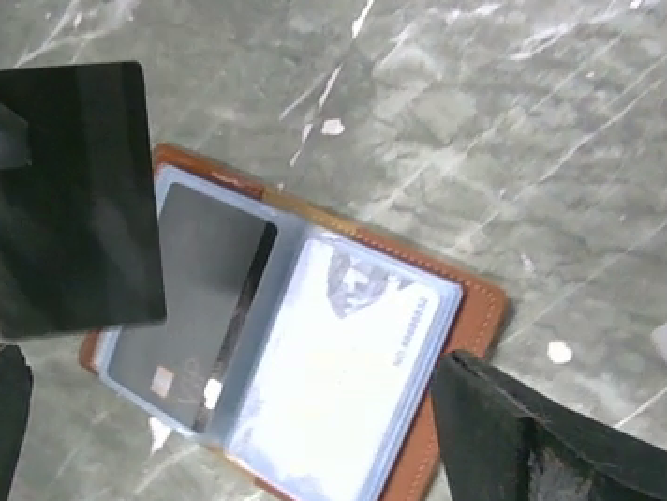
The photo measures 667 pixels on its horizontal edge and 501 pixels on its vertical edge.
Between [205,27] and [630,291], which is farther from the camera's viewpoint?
[205,27]

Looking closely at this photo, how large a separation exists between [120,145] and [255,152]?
8.2cm

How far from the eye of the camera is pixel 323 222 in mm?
272

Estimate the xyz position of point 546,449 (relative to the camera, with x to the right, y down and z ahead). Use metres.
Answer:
(0.025, 0.024, 0.090)

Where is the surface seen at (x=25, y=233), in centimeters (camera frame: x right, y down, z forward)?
(-9.3, -0.5, 21.4)

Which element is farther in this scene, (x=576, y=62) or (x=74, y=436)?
(x=74, y=436)

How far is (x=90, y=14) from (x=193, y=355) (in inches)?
6.63

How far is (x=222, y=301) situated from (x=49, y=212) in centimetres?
8.1

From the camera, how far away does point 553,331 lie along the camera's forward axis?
9.48 inches

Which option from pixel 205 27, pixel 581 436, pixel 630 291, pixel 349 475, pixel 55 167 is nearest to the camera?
pixel 581 436

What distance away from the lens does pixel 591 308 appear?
0.777 feet

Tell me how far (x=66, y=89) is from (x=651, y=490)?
18.5cm

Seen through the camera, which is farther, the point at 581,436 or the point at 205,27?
the point at 205,27

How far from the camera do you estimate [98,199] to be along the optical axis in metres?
0.217

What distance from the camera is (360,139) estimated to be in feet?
0.894

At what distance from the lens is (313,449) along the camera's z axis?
0.261 meters

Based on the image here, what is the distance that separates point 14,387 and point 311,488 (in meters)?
0.156

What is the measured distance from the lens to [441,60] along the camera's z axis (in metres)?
0.262

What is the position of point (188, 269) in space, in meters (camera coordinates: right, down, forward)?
(-0.057, 0.007, 0.284)

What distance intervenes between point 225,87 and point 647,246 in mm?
167

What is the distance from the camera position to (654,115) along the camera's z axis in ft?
0.766

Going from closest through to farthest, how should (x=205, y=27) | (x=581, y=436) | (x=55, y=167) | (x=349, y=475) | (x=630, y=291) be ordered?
(x=581, y=436)
(x=55, y=167)
(x=630, y=291)
(x=349, y=475)
(x=205, y=27)

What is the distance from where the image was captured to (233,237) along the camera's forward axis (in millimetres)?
276
